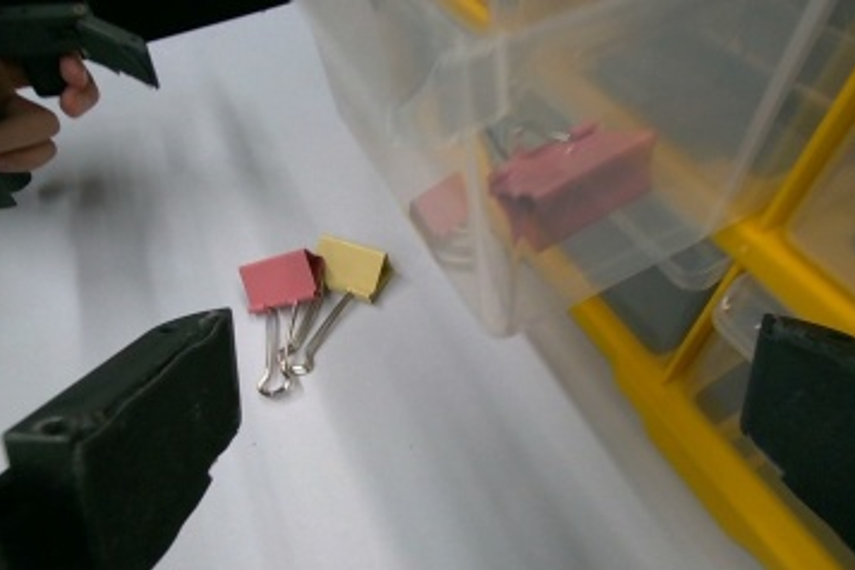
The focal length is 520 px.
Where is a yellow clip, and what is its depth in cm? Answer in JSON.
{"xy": [358, 269], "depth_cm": 27.9}
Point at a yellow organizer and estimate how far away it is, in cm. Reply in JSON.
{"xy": [817, 247], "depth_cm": 13.1}
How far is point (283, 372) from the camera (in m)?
0.26
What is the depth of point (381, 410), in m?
0.25
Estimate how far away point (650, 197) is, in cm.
11.5
